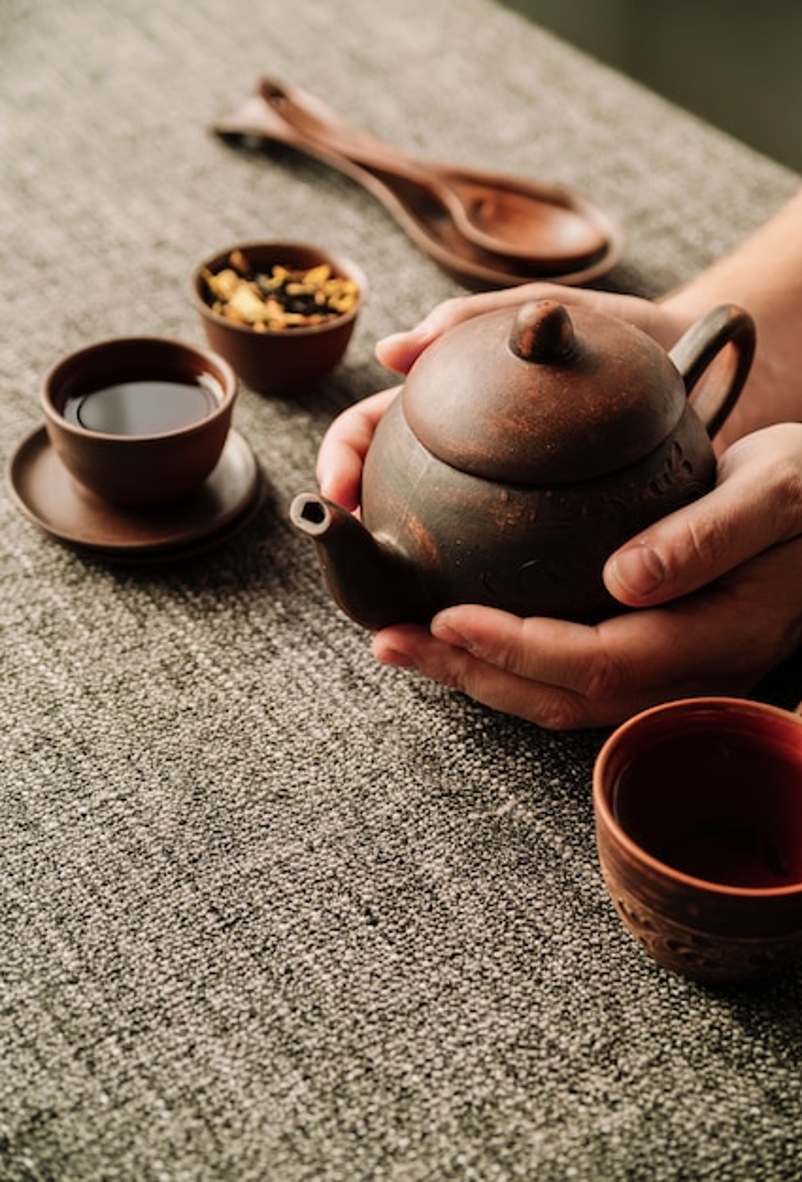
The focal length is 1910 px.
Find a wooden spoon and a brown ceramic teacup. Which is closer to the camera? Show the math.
Wooden spoon: at (425, 208), depth ≈ 89.2 cm
Brown ceramic teacup: at (138, 416), depth ≈ 71.3 cm
Compare the depths: 71.3 < 89.2
Closer to the camera: brown ceramic teacup
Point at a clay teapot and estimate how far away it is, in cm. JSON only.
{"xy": [529, 463], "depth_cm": 58.8}
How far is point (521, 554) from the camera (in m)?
0.598
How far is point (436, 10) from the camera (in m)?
1.094
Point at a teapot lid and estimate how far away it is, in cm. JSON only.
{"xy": [542, 395], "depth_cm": 59.0}
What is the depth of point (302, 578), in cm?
70.9
